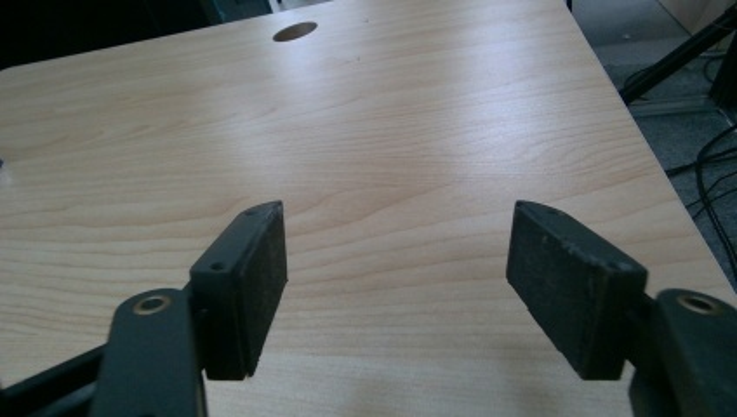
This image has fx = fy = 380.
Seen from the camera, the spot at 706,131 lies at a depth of 116.7 cm.
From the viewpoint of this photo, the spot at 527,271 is 9.3 cm away.
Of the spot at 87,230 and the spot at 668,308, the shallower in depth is the spot at 668,308.
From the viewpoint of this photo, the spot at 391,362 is 12.8 cm away.
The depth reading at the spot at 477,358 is 12.2 cm.
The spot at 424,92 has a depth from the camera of 24.5 cm.
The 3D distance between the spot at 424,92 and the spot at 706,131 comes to 138.6 cm.
